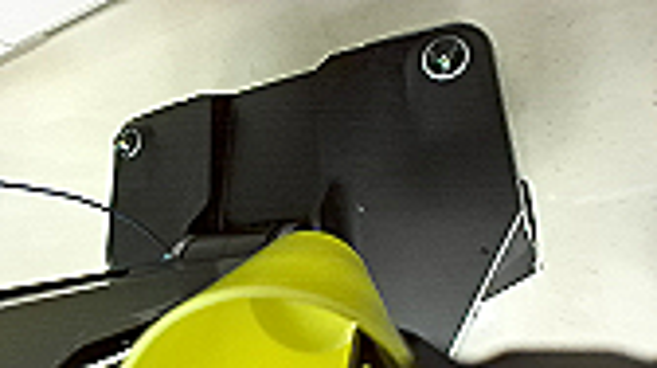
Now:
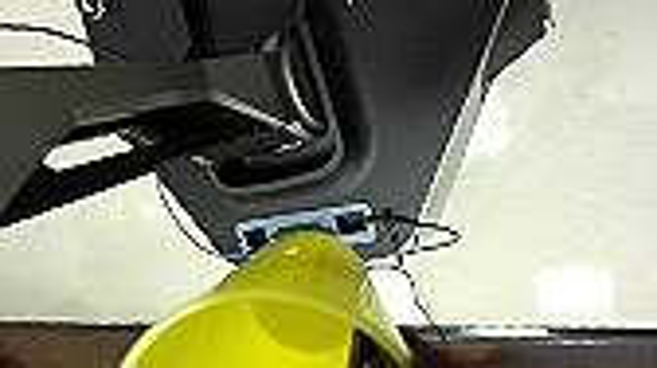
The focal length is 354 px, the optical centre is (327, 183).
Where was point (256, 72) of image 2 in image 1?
hidden
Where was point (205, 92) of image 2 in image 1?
hidden
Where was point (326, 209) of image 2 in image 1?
out of view
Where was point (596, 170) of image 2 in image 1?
out of view
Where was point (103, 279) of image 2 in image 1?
out of view
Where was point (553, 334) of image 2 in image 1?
out of view
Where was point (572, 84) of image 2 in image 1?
[558, 308]
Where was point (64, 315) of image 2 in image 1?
out of view
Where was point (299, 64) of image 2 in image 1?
hidden
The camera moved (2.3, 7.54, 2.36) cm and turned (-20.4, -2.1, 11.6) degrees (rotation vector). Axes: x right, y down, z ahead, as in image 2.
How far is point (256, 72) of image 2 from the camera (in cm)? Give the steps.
In image 1: hidden, so can't triangulate
Depth: about 33.5 cm
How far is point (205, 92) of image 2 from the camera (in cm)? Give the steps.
In image 1: hidden, so can't triangulate
Depth: about 29.3 cm
